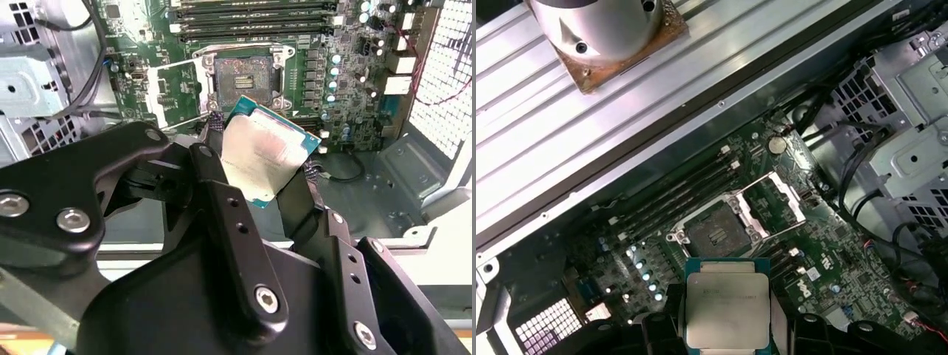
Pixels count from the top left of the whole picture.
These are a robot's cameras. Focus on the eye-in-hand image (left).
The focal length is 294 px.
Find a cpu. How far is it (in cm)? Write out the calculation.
Location: (269, 158)
Endpoints: (223, 133), (294, 175)
Size in pixels = √((294 − 223)² + (175 − 133)²) = 82 px
Physical size ≈ 4.3 cm
Depth = focal length × physical size / size in pixels = 294 × 4.3 / 82 = 15.4 cm
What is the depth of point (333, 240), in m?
0.10
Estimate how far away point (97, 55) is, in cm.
31.0
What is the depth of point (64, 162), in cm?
7.4
